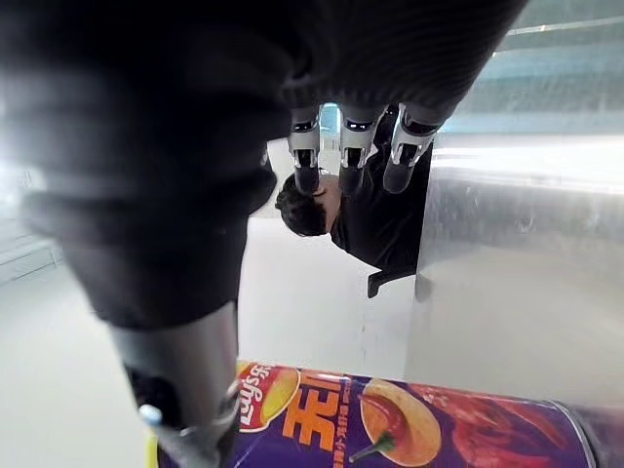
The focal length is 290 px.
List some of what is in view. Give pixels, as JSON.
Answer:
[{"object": "purple can", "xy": [409, 418]}]

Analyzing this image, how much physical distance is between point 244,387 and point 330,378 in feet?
0.150

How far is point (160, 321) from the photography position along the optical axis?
0.199 feet

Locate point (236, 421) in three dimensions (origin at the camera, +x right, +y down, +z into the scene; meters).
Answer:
(-0.020, 0.052, 0.087)

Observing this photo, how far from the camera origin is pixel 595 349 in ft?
0.567

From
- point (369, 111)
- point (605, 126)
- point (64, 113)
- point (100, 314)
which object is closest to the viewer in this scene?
point (64, 113)

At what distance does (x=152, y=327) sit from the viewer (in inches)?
2.40

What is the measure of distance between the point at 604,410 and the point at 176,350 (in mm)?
227

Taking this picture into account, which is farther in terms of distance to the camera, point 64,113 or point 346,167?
point 346,167

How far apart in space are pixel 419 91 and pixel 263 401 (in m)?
0.147

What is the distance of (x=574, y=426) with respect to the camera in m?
0.139

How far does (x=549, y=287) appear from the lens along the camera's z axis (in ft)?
0.707

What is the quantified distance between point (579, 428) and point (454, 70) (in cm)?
17.6

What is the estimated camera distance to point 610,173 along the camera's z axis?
177mm

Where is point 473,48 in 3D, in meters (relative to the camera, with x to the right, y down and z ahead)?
(0.036, -0.042, 0.063)

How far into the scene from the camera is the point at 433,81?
71mm

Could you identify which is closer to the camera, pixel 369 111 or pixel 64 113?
pixel 64 113

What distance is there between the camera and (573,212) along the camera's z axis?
0.201 meters
